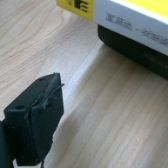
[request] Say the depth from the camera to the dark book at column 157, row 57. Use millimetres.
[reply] Depth: 106 millimetres.
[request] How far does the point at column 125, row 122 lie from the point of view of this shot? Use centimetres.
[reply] Roughly 10.7 centimetres from the viewpoint.
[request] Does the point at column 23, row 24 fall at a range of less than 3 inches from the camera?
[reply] No.
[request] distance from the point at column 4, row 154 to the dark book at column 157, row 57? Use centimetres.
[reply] Close to 8.8 centimetres.
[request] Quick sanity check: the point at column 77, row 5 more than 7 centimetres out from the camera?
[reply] Yes.
